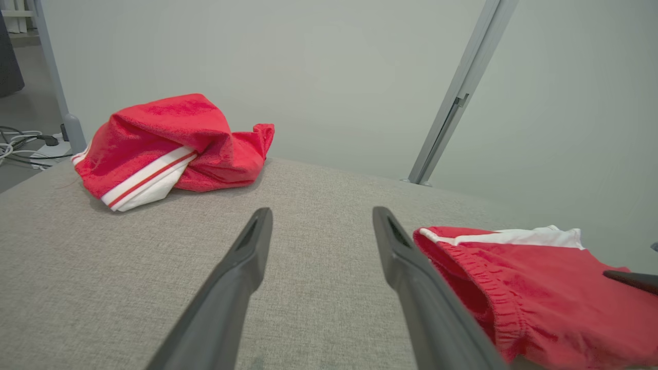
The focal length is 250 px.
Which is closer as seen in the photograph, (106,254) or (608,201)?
(106,254)

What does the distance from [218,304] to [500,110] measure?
78.1cm

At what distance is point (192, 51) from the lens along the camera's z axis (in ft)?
1.886

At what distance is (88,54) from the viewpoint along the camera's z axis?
0.568m

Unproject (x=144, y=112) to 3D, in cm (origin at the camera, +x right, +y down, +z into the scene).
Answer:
(-17.9, -6.6, 24.3)

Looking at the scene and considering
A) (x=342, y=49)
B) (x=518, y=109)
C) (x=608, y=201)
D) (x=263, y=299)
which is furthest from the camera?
(x=608, y=201)

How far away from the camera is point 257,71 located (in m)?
0.599

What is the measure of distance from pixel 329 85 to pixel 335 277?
0.503 meters

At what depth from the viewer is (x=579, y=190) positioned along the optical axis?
75.8 centimetres

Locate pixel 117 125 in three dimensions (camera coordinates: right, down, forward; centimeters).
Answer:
(-19.4, -5.0, 22.8)

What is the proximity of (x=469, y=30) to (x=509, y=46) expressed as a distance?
0.358ft

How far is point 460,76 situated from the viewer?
2.000ft

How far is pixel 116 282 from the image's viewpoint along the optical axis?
0.594 feet

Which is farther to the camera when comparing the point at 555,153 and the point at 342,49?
the point at 555,153

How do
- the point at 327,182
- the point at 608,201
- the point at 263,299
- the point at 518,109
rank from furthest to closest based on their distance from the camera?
the point at 608,201, the point at 518,109, the point at 327,182, the point at 263,299

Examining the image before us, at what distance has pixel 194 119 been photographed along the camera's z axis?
25.8 centimetres

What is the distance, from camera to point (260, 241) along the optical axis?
87mm

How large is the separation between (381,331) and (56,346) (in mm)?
210

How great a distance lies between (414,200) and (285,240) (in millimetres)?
217

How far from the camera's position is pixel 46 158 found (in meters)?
0.841

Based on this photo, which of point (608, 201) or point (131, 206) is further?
point (608, 201)

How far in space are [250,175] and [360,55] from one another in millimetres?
434

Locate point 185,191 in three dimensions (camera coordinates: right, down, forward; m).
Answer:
(-0.160, 0.013, 0.285)
